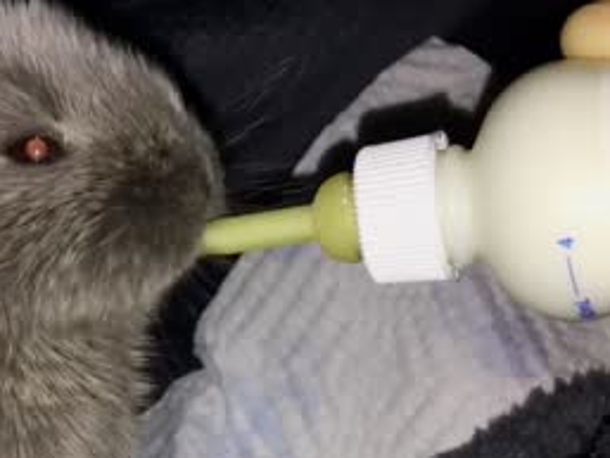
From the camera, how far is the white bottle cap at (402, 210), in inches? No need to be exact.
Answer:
Maybe 12 inches.
